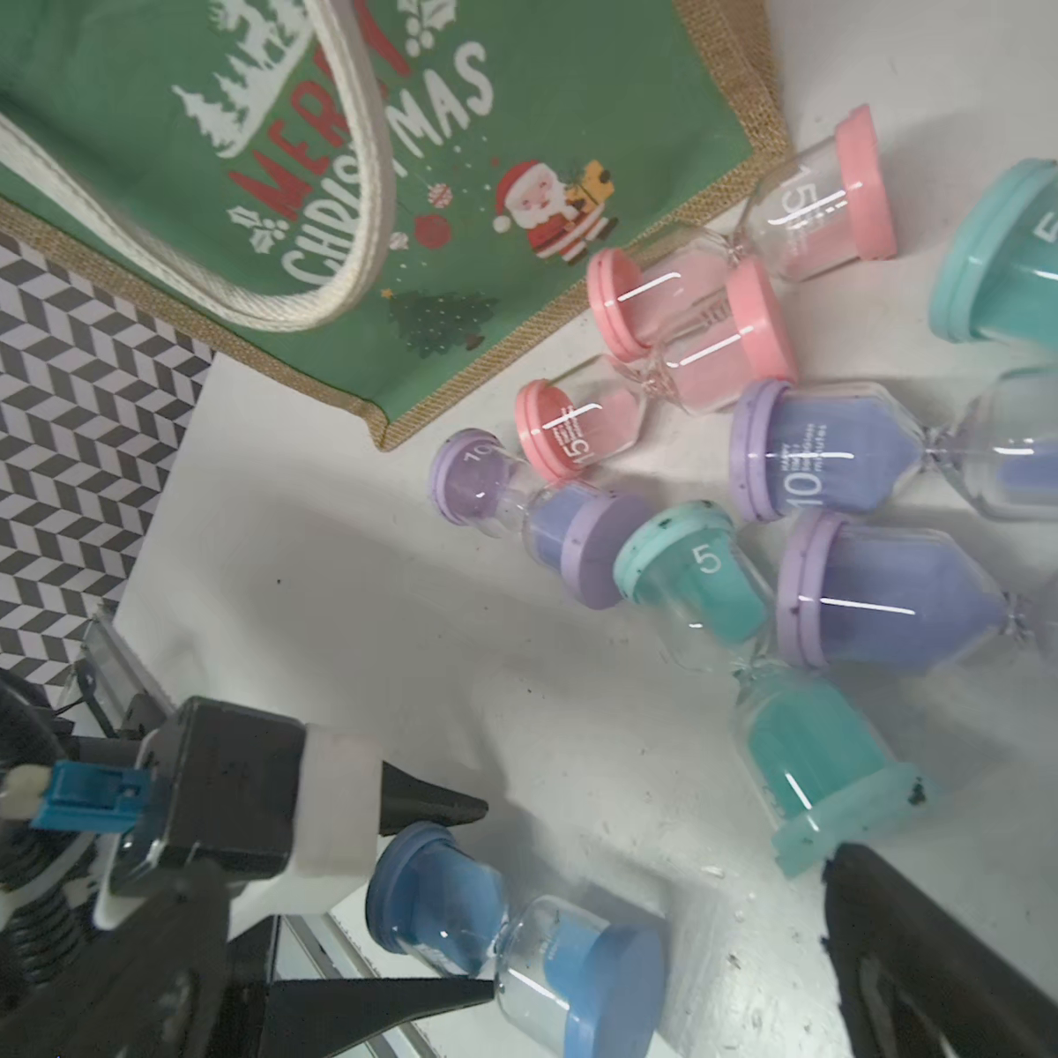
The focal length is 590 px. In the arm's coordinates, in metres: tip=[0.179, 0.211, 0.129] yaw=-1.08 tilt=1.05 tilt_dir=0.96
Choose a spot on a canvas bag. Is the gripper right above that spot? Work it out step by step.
Canvas bag: pixel (143, 134)
Spot straight below the gripper: (737, 866)
Error right in the picture ≈ -0.104 m
Error up in the picture ≈ 0.205 m
Picture right, in the arm's axes = (cos(yaw), sin(yaw)) = (cos(-1.08), sin(-1.08)) = (0.471, -0.882)
Picture up, in the arm's axes = (-sin(yaw), cos(yaw)) = (0.882, 0.471)
Move = error right × picture right + error up × picture up = -0.104 × (0.471, -0.882) + 0.205 × (0.882, 0.471) = (0.132, 0.188) m
Goal = tip + move = (0.179, 0.211) + (0.132, 0.188) = (0.311, 0.399) m
Length of the move = √(0.132² + 0.188²) = 0.230 m
Lined up (within 0.02 m)? 0.230 ≥ 0.02, so no
